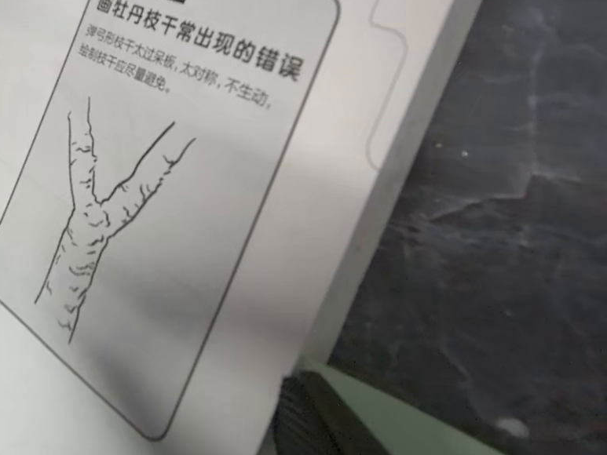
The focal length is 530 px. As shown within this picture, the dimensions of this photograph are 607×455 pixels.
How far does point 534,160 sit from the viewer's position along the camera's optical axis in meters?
0.114

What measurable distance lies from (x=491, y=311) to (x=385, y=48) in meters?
0.048

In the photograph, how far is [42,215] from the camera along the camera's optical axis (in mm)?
126

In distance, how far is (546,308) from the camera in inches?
4.51

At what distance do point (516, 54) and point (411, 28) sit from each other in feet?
0.067

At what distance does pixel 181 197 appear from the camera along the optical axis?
11.7cm

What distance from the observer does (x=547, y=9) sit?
0.113 metres

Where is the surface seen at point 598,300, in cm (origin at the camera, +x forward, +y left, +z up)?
(11.3, -4.5, -0.9)

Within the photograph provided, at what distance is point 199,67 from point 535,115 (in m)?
0.063

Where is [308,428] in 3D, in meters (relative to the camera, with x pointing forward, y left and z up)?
(0.097, 0.001, -0.029)

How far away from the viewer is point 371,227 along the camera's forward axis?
0.114 m

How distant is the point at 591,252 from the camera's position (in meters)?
0.113

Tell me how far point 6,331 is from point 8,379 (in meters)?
0.011

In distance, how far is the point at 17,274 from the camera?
5.05 inches

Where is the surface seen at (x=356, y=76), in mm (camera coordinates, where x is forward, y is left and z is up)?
(108, -10, 28)

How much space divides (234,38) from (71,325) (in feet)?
0.246

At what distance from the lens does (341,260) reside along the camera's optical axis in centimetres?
11.0

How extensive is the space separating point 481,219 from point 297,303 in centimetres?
3.7
